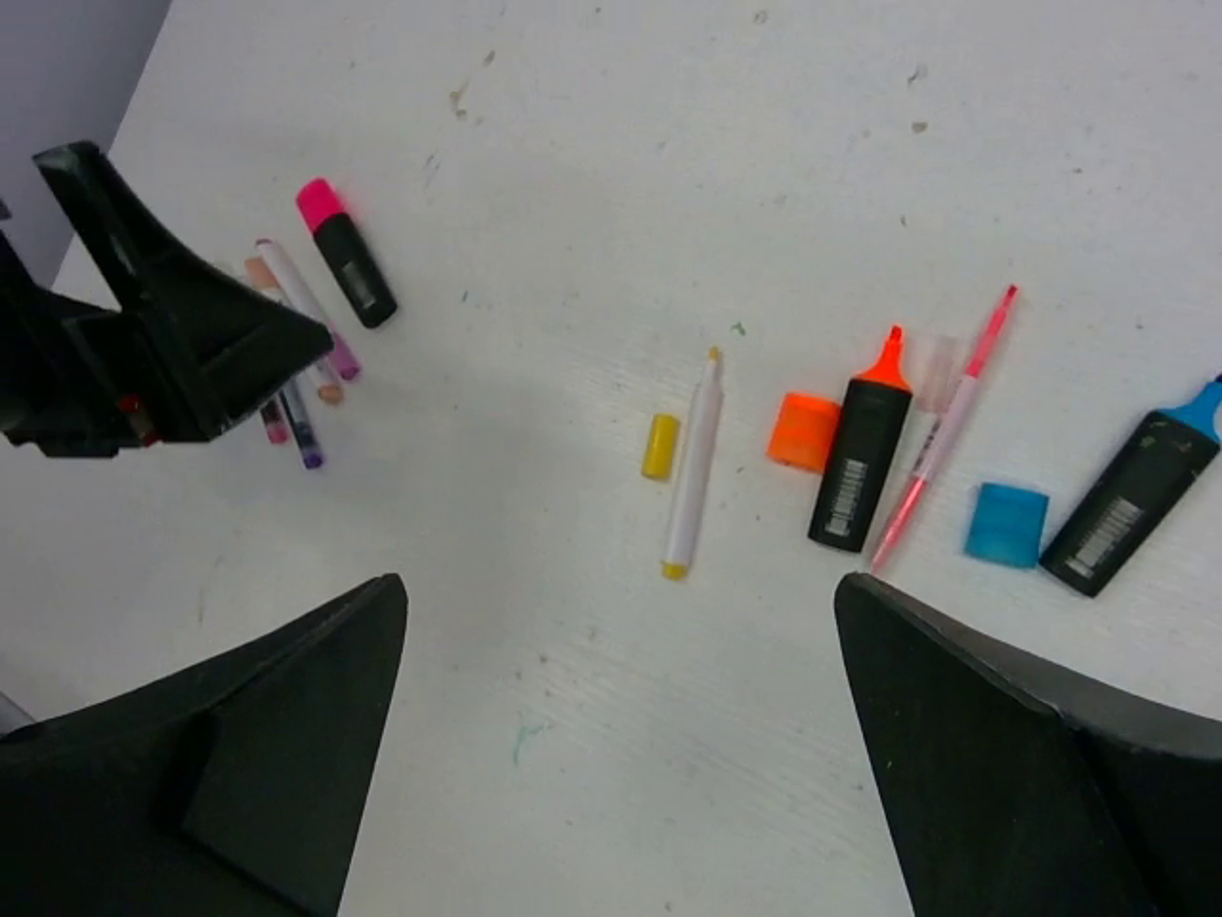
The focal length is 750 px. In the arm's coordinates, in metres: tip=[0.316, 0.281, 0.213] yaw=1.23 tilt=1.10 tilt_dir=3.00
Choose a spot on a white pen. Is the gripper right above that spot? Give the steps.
White pen: at (707, 402)
Spot straight below the gripper: (787, 588)
Offset right in the image ~ -0.034 m
Offset up in the image ~ 0.088 m
Image right, in the arm's axes = (cos(yaw), sin(yaw)) = (cos(1.23), sin(1.23)) = (0.334, 0.942)
Image up, in the arm's axes = (-sin(yaw), cos(yaw)) = (-0.942, 0.334)
Move = offset right * image right + offset up * image up = -0.034 * (0.334, 0.942) + 0.088 * (-0.942, 0.334) = (-0.094, -0.003) m
New position = tip + move = (0.316, 0.281) + (-0.094, -0.003) = (0.222, 0.278) m
Length of the move = sqrt((-0.094)**2 + (-0.003)**2) = 0.094 m
Lined up (within 0.02 m)? 0.094 >= 0.02, so no
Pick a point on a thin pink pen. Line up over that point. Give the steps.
Thin pink pen: at (944, 434)
Spot straight below the gripper: (787, 588)
Offset right in the image ~ 0.069 m
Offset up in the image ~ 0.064 m
Image right, in the arm's axes = (cos(yaw), sin(yaw)) = (cos(1.23), sin(1.23)) = (0.334, 0.942)
Image up, in the arm's axes = (-sin(yaw), cos(yaw)) = (-0.942, 0.334)
Move = offset right * image right + offset up * image up = 0.069 * (0.334, 0.942) + 0.064 * (-0.942, 0.334) = (-0.037, 0.086) m
New position = tip + move = (0.316, 0.281) + (-0.037, 0.086) = (0.279, 0.367) m
Length of the move = sqrt((-0.037)**2 + 0.086**2) = 0.094 m
Lined up to begin with (within 0.02 m)? 0.094 >= 0.02, so no
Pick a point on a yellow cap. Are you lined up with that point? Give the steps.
Yellow cap: at (663, 434)
Spot straight below the gripper: (787, 588)
Offset right in the image ~ -0.056 m
Offset up in the image ~ 0.074 m
Image right, in the arm's axes = (cos(yaw), sin(yaw)) = (cos(1.23), sin(1.23)) = (0.334, 0.942)
Image up, in the arm's axes = (-sin(yaw), cos(yaw)) = (-0.942, 0.334)
Move = offset right * image right + offset up * image up = -0.056 * (0.334, 0.942) + 0.074 * (-0.942, 0.334) = (-0.088, -0.028) m
New position = tip + move = (0.316, 0.281) + (-0.088, -0.028) = (0.228, 0.253) m
Length of the move = sqrt((-0.088)**2 + (-0.028)**2) = 0.092 m
Lined up (within 0.02 m)? 0.092 >= 0.02, so no
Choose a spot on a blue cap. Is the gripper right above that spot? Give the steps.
Blue cap: at (1007, 520)
Spot straight below the gripper: (787, 588)
Offset right in the image ~ 0.091 m
Offset up in the image ~ 0.026 m
Image right, in the arm's axes = (cos(yaw), sin(yaw)) = (cos(1.23), sin(1.23)) = (0.334, 0.942)
Image up, in the arm's axes = (-sin(yaw), cos(yaw)) = (-0.942, 0.334)
Move = offset right * image right + offset up * image up = 0.091 * (0.334, 0.942) + 0.026 * (-0.942, 0.334) = (0.006, 0.094) m
New position = tip + move = (0.316, 0.281) + (0.006, 0.094) = (0.322, 0.375) m
Length of the move = sqrt(0.006**2 + 0.094**2) = 0.094 m
Lined up (within 0.02 m)? 0.094 >= 0.02, so no
